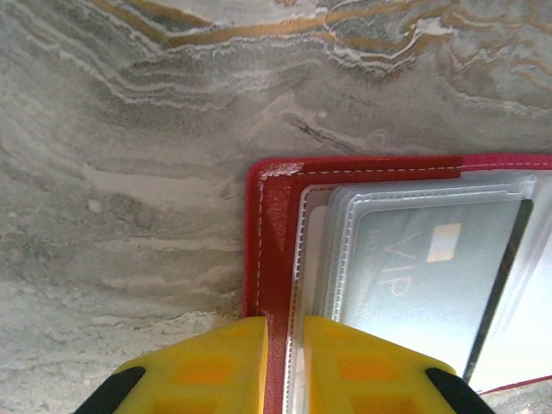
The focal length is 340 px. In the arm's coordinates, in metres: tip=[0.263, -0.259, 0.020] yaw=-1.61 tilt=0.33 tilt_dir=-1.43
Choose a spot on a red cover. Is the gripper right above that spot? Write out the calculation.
Red cover: pixel (277, 181)
Where the gripper would land: (284, 332)
Gap right in the picture ≈ -0.001 m
Gap up in the picture ≈ 0.043 m
Picture right, in the arm's axes = (cos(yaw), sin(yaw)) = (cos(-1.61), sin(-1.61)) = (-0.039, -0.999)
Picture up, in the arm's axes = (-sin(yaw), cos(yaw)) = (0.999, -0.039)
Move = gap right × picture right + gap up × picture up = -0.001 × (-0.039, -0.999) + 0.043 × (0.999, -0.039) = (0.043, -0.001) m
New position = tip + move = (0.263, -0.259) + (0.043, -0.001) = (0.306, -0.260) m
Length of the move = √(0.043² + (-0.001)²) = 0.043 m
Lined up (within 0.02 m)? 0.043 ≥ 0.02, so no
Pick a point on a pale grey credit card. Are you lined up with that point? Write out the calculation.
Pale grey credit card: pixel (424, 265)
Where the gripper would land: (284, 332)
Gap right in the picture ≈ 0.039 m
Gap up in the picture ≈ 0.017 m
Picture right, in the arm's axes = (cos(yaw), sin(yaw)) = (cos(-1.61), sin(-1.61)) = (-0.039, -0.999)
Picture up, in the arm's axes = (-sin(yaw), cos(yaw)) = (0.999, -0.039)
Move = gap right × picture right + gap up × picture up = 0.039 × (-0.039, -0.999) + 0.017 × (0.999, -0.039) = (0.015, -0.040) m
New position = tip + move = (0.263, -0.259) + (0.015, -0.040) = (0.278, -0.299) m
Length of the move = √(0.015² + (-0.040)²) = 0.043 m
Lined up (within 0.02 m)? 0.043 ≥ 0.02, so no
